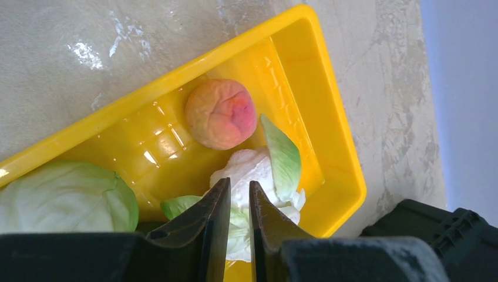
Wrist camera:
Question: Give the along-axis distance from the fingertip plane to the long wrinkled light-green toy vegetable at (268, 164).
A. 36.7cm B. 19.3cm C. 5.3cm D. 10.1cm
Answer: C

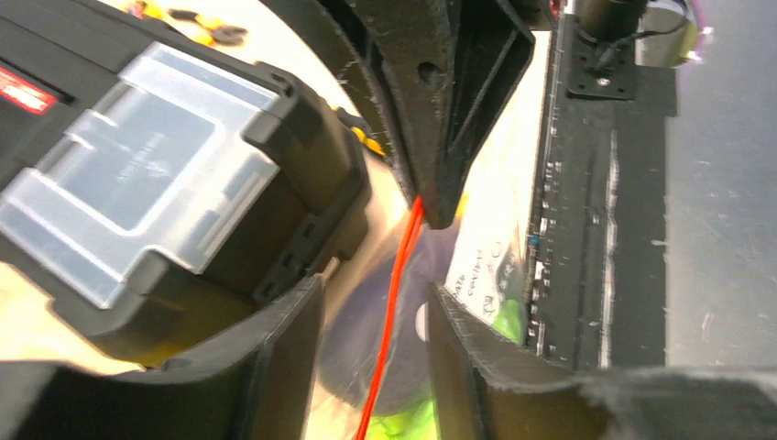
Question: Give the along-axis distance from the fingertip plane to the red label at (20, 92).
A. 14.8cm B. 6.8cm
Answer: A

